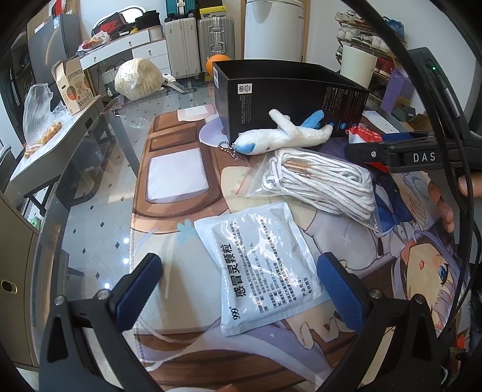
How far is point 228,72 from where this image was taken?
21.5 cm

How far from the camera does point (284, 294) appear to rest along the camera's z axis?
0.10 m

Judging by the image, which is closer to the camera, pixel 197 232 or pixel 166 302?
pixel 166 302

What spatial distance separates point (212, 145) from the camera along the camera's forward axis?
0.634 feet

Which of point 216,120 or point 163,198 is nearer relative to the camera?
point 163,198

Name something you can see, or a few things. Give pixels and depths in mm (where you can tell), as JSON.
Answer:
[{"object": "black box", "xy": [289, 102], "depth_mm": 160}, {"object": "bagged white rope", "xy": [322, 184]}, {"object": "printed mat", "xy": [177, 178], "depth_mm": 163}, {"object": "white medicine pouch", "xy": [259, 269], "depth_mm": 108}]

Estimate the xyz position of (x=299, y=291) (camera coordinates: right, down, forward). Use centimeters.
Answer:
(3.6, 5.5, 9.8)

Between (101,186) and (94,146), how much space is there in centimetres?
12.1

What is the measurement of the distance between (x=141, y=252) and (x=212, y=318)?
2.70 inches

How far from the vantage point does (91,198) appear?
6.21 inches

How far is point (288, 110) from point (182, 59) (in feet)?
5.95

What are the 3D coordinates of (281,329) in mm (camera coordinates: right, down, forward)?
(24, 76, 88)

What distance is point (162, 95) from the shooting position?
321 mm

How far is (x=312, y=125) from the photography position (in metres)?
0.16

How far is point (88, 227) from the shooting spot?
0.14 m

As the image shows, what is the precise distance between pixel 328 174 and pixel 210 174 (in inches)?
4.02

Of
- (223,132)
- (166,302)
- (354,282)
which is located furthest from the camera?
(223,132)

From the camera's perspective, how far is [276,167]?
0.482 feet
